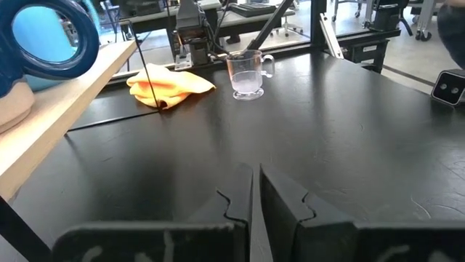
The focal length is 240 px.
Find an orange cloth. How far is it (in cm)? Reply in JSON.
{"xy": [175, 84], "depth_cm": 51.7}
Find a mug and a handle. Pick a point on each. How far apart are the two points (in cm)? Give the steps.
Mug: pixel (244, 62), depth ≈ 45.4 cm
Handle: pixel (270, 75), depth ≈ 47.9 cm
Gap in the image plane ≈ 5.7 cm
Depth gap = 47.9 - 45.4 = 2.5 cm
Distance = √(gap in the image plane² + depth gap²) = √(5.7² + 2.5²) = 6.2 cm
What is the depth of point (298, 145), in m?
0.336
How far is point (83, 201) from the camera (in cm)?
29.7
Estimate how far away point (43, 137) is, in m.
0.140
